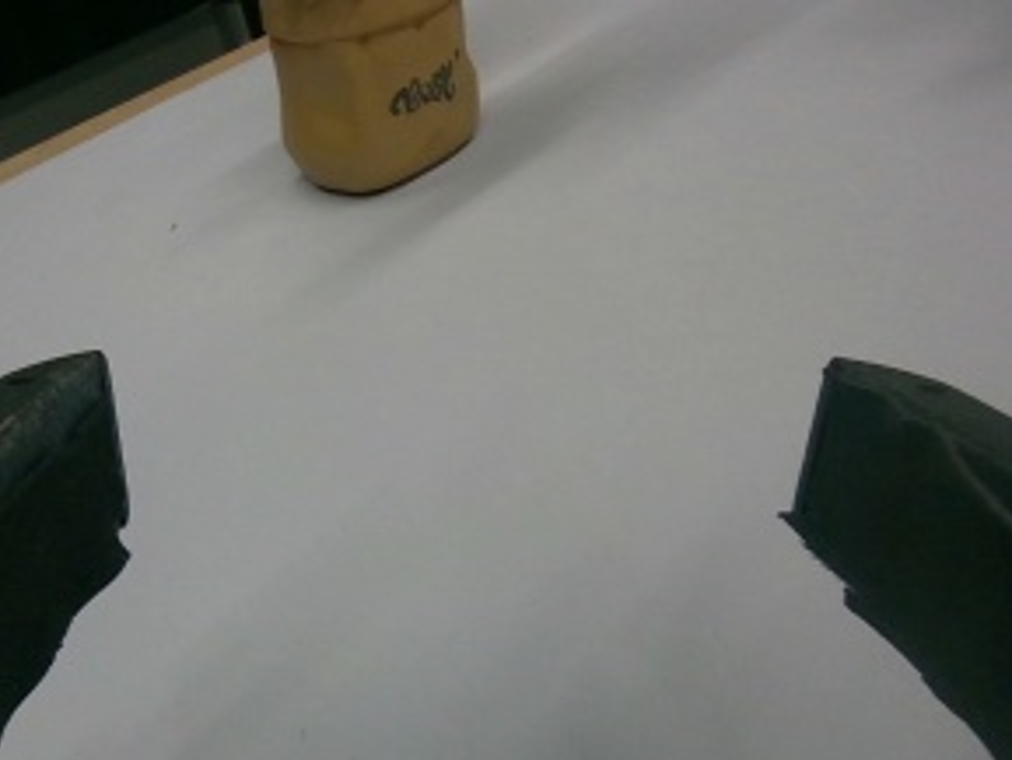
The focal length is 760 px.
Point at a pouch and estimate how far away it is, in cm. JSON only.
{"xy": [372, 92], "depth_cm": 28.2}
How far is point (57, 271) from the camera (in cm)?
32.0
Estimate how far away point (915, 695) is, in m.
0.133
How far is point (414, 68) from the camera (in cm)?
28.6
